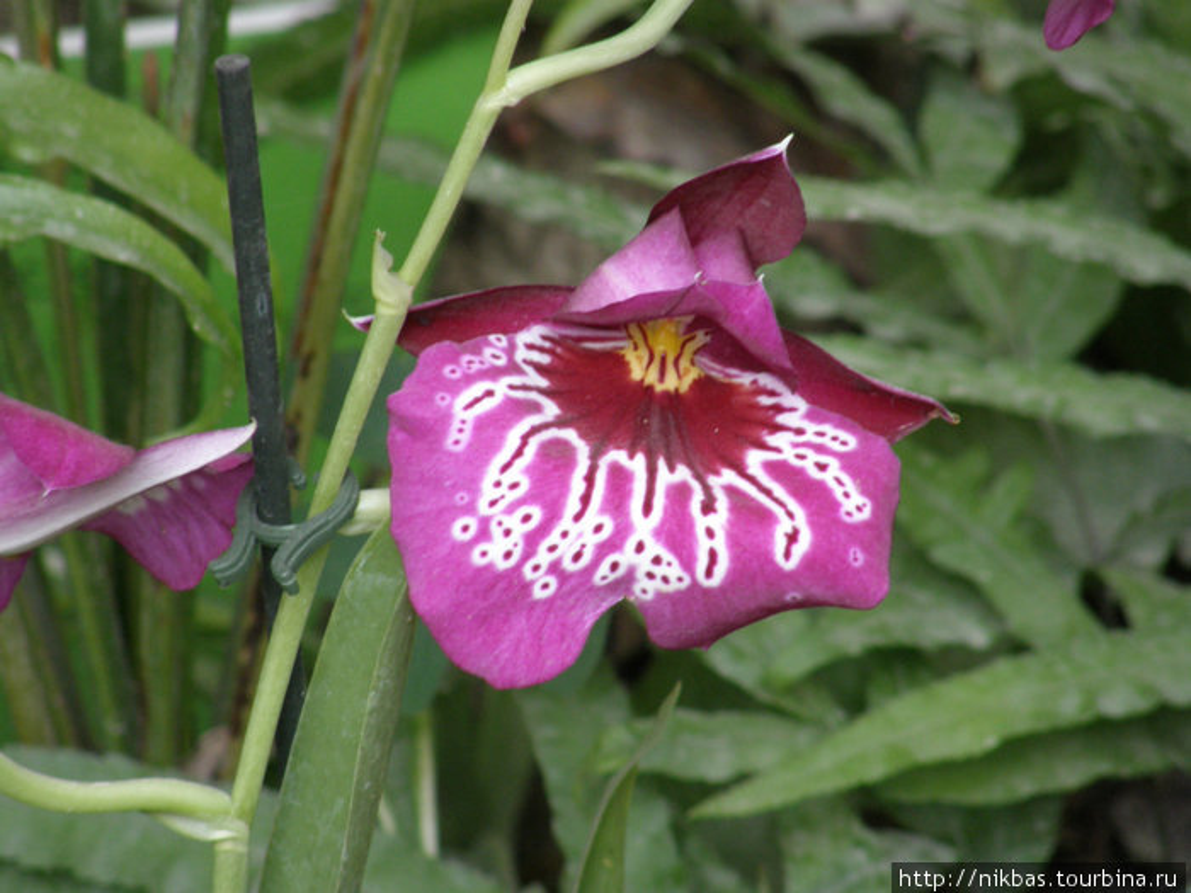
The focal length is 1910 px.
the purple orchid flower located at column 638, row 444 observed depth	25.6 centimetres.
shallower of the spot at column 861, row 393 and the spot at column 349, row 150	The spot at column 861, row 393.
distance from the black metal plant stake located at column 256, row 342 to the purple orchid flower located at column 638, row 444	5.6 centimetres.
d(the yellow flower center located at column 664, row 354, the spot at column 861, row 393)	2.7 centimetres.
